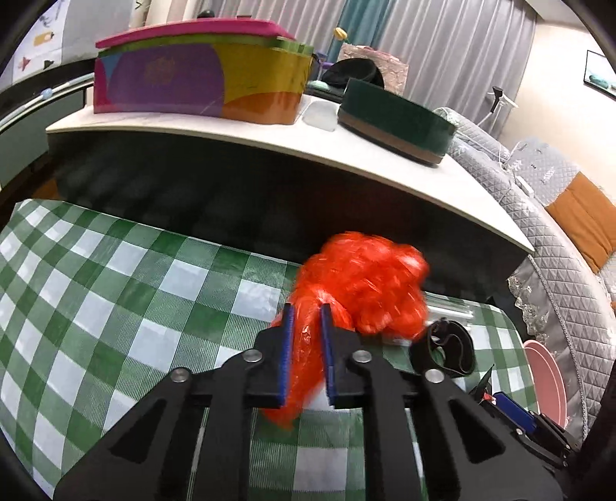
- Would you say the spot at <229, 341> or the spot at <421, 98> is farther from the camera?
- The spot at <421, 98>
- Looking at this photo, what's the depth of the spot at <237, 247>? Roughly is fine.
- 203 millimeters
- Is the spot at <243, 322> at less than 200 millimeters from the camera? Answer yes or no.
- Yes
